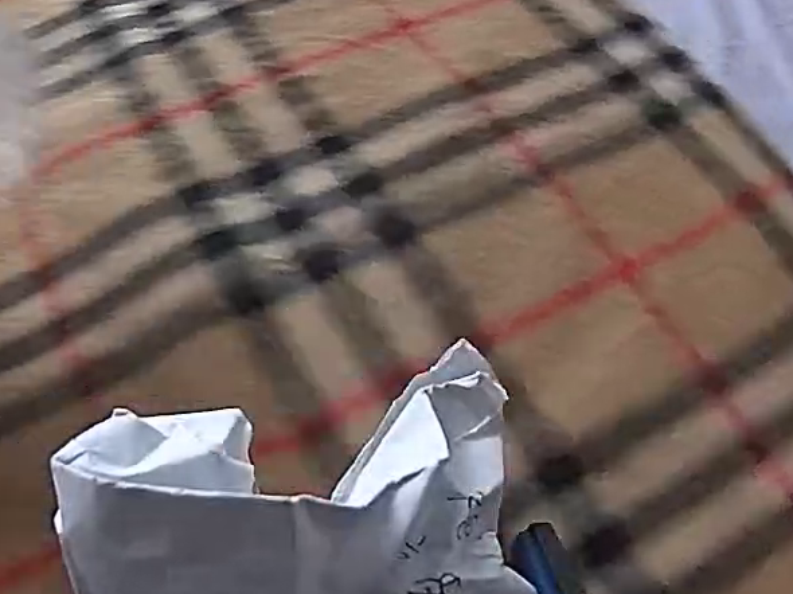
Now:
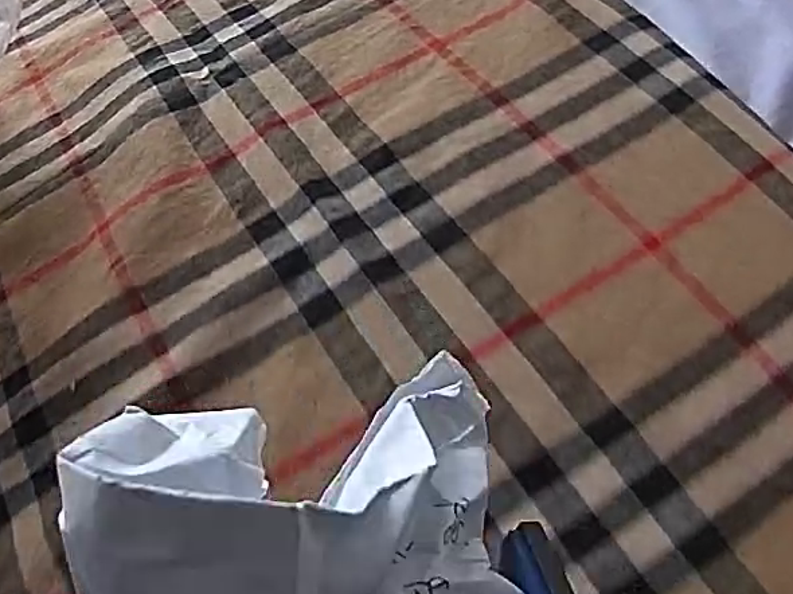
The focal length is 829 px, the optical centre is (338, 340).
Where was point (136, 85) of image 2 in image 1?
[171, 248]
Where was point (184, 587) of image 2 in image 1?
moved
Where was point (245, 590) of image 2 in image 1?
moved
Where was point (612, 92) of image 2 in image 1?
out of view
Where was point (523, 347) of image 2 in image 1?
out of view
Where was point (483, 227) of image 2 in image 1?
out of view
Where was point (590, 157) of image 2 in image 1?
out of view
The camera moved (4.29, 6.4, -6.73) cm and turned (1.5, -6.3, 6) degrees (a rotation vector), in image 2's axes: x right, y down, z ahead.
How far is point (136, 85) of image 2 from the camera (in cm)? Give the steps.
Match in image 1: (171, 248)
Lens distortion: too large to triangulate
Depth by eye ≈ 23.2 cm
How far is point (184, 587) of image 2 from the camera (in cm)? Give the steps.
Match in image 1: it moved, so can't triangulate
Depth by eye ≈ 8.0 cm
